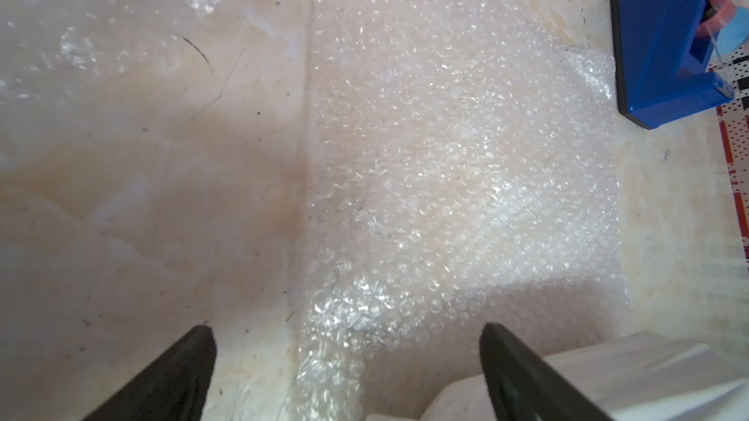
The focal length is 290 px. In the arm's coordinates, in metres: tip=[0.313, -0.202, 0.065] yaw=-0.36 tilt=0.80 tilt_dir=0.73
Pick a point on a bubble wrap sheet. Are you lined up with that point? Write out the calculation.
Bubble wrap sheet: pixel (462, 226)
Going straight down, the gripper lands at: (302, 311)
Error right in the picture: about 0.104 m
Error up in the picture: about 0.040 m
Picture right, in the arm's axes = (cos(yaw), sin(yaw)) = (cos(-0.36), sin(-0.36)) = (0.936, -0.352)
Picture up, in the arm's axes = (-sin(yaw), cos(yaw)) = (0.352, 0.936)
Move = error right * picture right + error up * picture up = 0.104 * (0.936, -0.352) + 0.040 * (0.352, 0.936) = (0.111, 0.001) m
Target = tip + move = (0.313, -0.202) + (0.111, 0.001) = (0.424, -0.201) m
Distance to move = sqrt(0.111^2 + 0.001^2) = 0.111 m
Lined up (within 0.02 m)? 0.111 >= 0.02, so no
